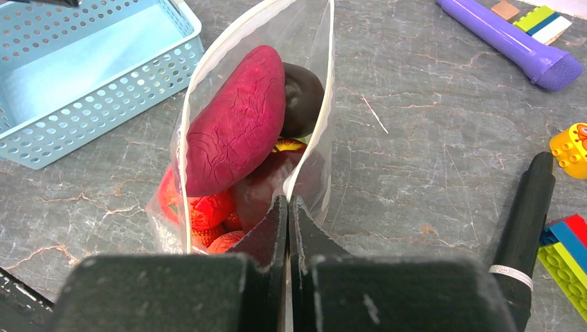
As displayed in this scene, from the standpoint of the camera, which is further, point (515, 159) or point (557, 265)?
point (515, 159)

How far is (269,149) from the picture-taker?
0.626 feet

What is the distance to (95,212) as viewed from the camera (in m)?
0.369

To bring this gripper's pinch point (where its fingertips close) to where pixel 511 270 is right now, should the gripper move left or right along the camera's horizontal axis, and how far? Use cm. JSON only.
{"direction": "right", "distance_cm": 22.2}

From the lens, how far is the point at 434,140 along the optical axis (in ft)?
1.295

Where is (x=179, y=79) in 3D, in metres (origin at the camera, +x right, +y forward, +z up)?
(-0.157, 0.416, 0.122)

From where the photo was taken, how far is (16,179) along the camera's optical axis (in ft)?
1.281

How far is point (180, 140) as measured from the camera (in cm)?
16.4

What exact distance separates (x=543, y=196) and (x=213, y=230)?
35.8cm

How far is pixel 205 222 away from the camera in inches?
9.07

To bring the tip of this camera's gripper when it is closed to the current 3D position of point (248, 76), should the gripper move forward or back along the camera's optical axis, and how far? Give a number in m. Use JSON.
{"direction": "forward", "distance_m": 0.037}

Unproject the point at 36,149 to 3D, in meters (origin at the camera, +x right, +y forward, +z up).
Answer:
(-0.311, 0.360, 0.021)

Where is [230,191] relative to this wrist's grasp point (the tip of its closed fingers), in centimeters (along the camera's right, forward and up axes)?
(-4.7, 8.7, -0.3)

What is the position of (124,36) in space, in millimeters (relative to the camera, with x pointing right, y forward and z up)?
(-270, 479, 212)

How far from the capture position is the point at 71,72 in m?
0.454

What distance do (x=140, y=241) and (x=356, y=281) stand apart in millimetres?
380

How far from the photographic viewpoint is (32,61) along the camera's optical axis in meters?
0.460

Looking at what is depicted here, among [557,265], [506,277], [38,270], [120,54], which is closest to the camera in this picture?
[506,277]

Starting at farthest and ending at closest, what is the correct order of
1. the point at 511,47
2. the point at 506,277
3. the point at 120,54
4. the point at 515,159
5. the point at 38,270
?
1. the point at 120,54
2. the point at 511,47
3. the point at 515,159
4. the point at 38,270
5. the point at 506,277

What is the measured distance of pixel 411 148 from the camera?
0.392 meters

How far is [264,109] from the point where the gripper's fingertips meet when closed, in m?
0.063

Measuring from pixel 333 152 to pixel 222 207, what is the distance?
199 millimetres

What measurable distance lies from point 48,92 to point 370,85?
0.477m

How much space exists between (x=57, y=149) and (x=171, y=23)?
0.260m

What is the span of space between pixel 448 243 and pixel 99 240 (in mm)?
412

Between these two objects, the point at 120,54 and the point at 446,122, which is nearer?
the point at 446,122

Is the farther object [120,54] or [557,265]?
[120,54]
